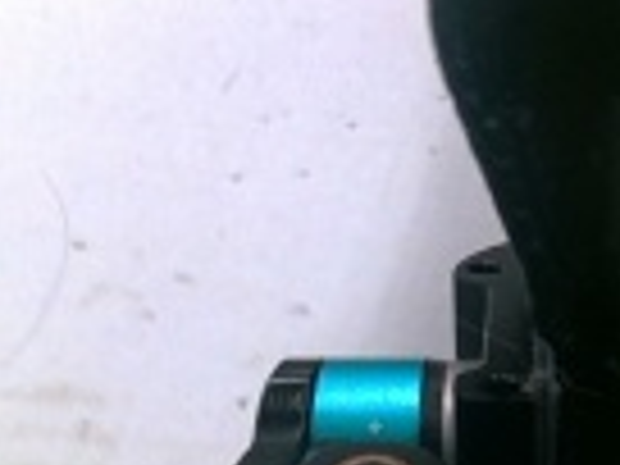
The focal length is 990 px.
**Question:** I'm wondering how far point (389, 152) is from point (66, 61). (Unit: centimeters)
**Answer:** 11.1

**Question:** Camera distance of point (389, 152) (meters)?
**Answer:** 0.311

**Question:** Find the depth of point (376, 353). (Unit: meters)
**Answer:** 0.252

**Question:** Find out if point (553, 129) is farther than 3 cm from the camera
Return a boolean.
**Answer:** True

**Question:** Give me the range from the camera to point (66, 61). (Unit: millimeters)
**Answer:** 347

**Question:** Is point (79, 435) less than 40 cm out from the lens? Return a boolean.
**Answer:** True

